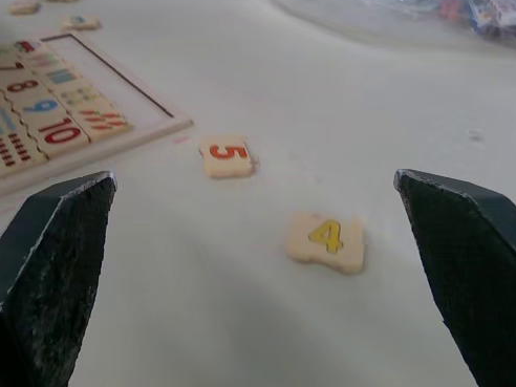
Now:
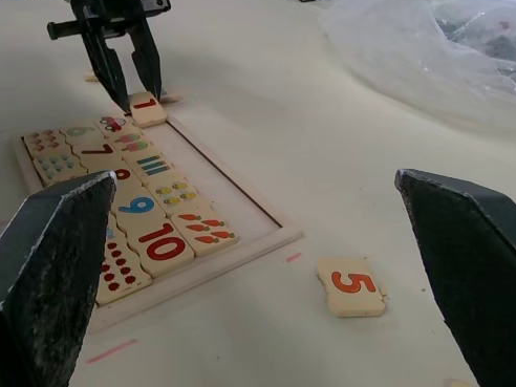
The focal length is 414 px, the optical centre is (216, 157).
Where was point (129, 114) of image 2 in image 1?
[45, 39]
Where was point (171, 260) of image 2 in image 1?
[66, 143]
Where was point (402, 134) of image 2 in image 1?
[304, 46]
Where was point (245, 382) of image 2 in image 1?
[120, 224]
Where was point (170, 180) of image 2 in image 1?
[76, 87]
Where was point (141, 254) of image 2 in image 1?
[38, 140]
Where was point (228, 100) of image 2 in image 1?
[144, 25]
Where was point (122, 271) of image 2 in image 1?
[19, 152]
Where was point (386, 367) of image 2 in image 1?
[245, 208]
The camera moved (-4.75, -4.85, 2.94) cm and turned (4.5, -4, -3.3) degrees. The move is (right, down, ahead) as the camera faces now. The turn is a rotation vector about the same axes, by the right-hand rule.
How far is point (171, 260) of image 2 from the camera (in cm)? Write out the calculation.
Same point in image 1: (66, 143)
Lens distortion: small
With the camera's turn undone = (66, 143) rotated by (-4.5, 4, 3.3) degrees = (98, 168)
Parallax in y = 168 - 260 = -92 px
Pixels from centre = 168 - 157 = 11 px
Depth = (focal length * move down - pixels from centre * move ahead) / parallax = (414 * (-4.85) - 11 * 2.94) / (-92) = (-2007.9 - 32.34) / (-92) = -2040.24 / (-92) = 22.2 cm
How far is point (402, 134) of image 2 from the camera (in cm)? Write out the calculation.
Same point in image 1: (304, 46)
Lens distortion: small
With the camera's turn undone = (304, 46) rotated by (-4.5, 4, 3.3) degrees = (338, 85)
Parallax in x = 338 - 402 = -64 px
Pixels from centre = 338 - 216 = 122 px
Depth = (focal length * move right - pixels from centre * move ahead) / parallax = (414 * (-4.75) - 122 * 2.94) / (-64) = (-1966.5 - 358.68) / (-64) = -2325.18 / (-64) = 36.3 cm
